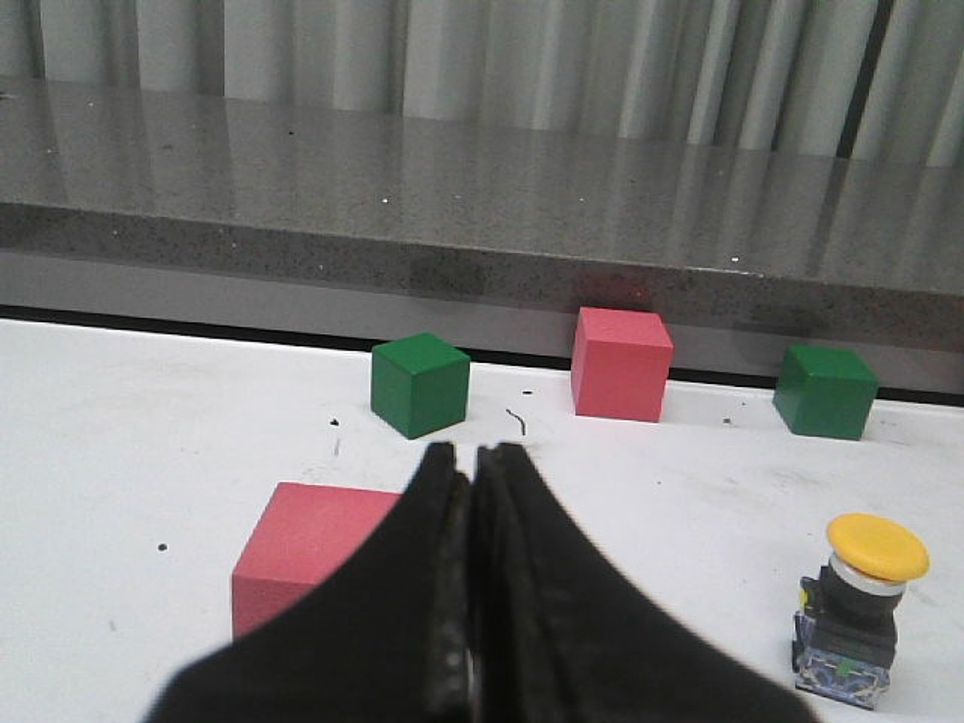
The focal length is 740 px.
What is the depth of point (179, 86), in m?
1.149
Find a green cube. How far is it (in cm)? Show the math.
Position in the image: (419, 372)
Edges: (420, 335), (420, 436)
Span in pixels = 436 - 335 = 101 px
Physical span ≈ 6.9 cm
Depth = focal length × physical span / span in pixels = 740 × 6.9 / 101 = 50.6 cm
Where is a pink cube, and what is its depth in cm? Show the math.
Position in the image: (624, 347)
Edges: (616, 418), (627, 310)
Span in pixels = √((627 - 616)² + (418 - 310)²) = 109 px
Physical span ≈ 8.1 cm
Depth = focal length × physical span / span in pixels = 740 × 8.1 / 109 = 55.0 cm
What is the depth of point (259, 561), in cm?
28.5
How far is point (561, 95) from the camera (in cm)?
113.3
